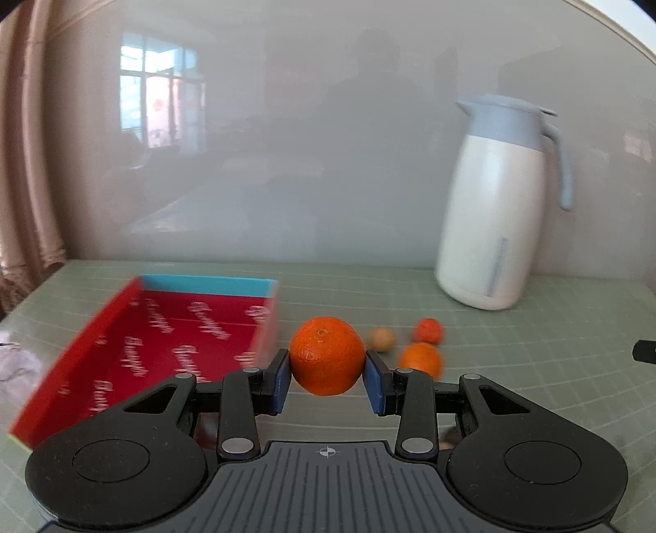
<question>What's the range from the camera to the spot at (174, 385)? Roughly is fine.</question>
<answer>8 centimetres.</answer>
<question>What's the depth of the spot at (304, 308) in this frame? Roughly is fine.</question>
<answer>36 centimetres.</answer>
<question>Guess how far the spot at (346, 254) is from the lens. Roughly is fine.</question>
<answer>48 centimetres.</answer>
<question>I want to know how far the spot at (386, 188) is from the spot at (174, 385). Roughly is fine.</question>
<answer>40 centimetres.</answer>
